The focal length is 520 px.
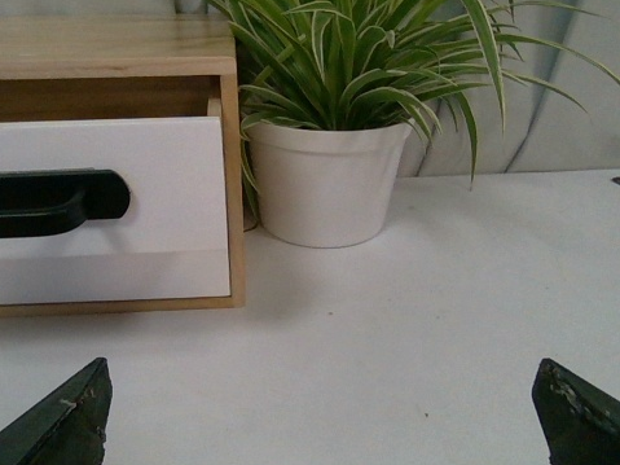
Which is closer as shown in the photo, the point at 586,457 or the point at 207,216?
the point at 586,457

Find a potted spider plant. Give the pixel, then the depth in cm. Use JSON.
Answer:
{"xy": [328, 178], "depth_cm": 50.0}

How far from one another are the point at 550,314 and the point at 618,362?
0.067 metres

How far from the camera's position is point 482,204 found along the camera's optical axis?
66.1 centimetres

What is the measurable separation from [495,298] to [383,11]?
0.894 ft

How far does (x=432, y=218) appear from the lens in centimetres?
62.2

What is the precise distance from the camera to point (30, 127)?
0.873 ft

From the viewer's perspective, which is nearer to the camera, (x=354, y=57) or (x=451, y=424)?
(x=451, y=424)

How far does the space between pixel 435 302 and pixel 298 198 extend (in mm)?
165

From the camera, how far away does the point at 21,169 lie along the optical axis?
274mm

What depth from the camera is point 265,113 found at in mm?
492

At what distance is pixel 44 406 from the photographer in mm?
78

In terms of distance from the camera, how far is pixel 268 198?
1.776ft

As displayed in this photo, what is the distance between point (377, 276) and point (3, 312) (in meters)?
0.343

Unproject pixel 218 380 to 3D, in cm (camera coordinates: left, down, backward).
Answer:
(6.9, 11.0, -37.6)

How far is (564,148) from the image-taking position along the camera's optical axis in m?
0.751

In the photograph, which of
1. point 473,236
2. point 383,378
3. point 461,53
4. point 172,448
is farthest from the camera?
point 473,236

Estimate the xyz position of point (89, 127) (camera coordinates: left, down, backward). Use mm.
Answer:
(118, -56, -270)
